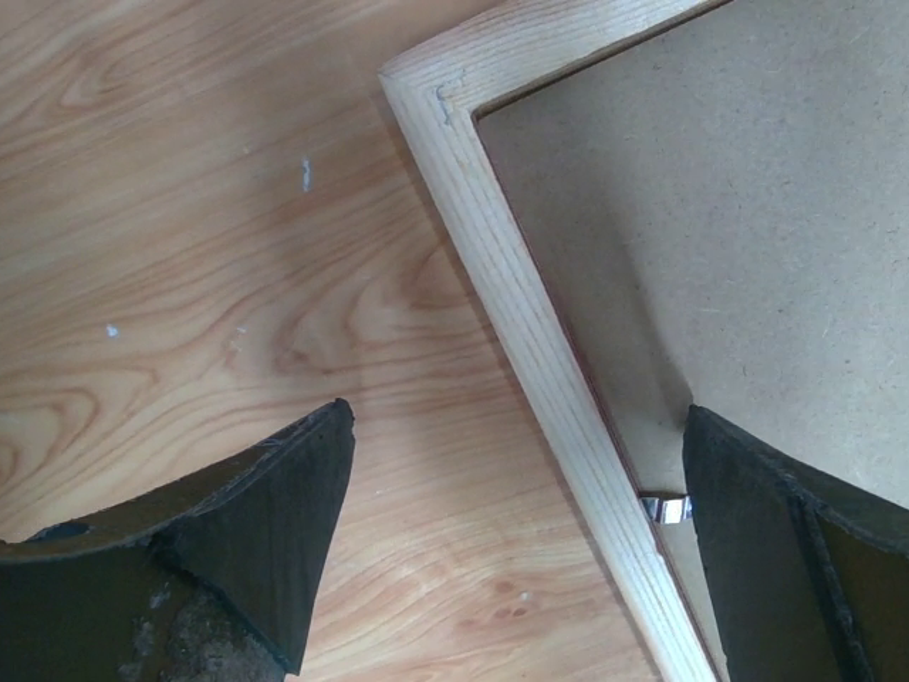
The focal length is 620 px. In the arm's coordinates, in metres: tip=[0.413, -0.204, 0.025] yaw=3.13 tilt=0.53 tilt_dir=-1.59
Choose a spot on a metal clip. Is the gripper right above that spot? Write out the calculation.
Metal clip: pixel (666, 510)
Where the gripper would land: (515, 397)
Error right in the image ~ 0.041 m
Error up in the image ~ -0.029 m
Image right, in the arm's axes = (cos(yaw), sin(yaw)) = (cos(3.13), sin(3.13)) = (-1.000, 0.012)
Image up, in the arm's axes = (-sin(yaw), cos(yaw)) = (-0.012, -1.000)
Move = error right * image right + error up * image up = 0.041 * (-1.000, 0.012) + (-0.029) * (-0.012, -1.000) = (-0.041, 0.029) m
Target = tip + move = (0.413, -0.204) + (-0.041, 0.029) = (0.372, -0.175) m
Distance to move = sqrt((-0.041)**2 + 0.029**2) = 0.050 m
Lined up (within 0.02 m)? 0.050 >= 0.02, so no
